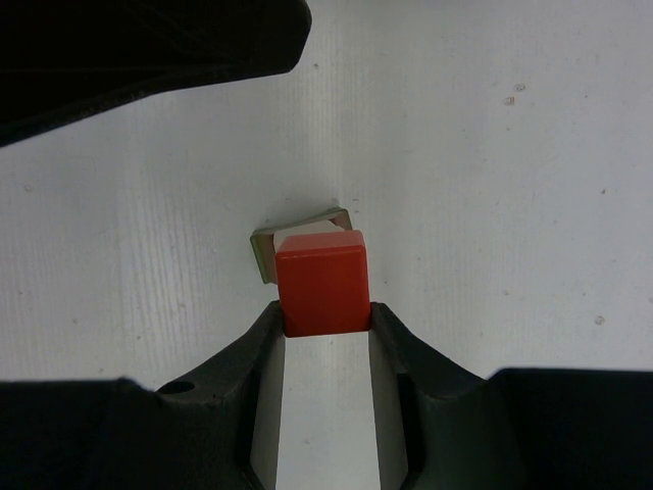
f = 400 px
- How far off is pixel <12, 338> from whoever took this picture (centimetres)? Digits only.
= 25.1
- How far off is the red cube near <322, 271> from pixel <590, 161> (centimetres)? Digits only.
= 24.8
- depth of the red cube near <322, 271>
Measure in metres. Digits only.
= 0.134
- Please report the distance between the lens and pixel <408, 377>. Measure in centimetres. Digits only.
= 7.5
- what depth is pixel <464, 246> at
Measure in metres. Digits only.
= 0.281
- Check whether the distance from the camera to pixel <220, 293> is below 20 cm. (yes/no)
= no
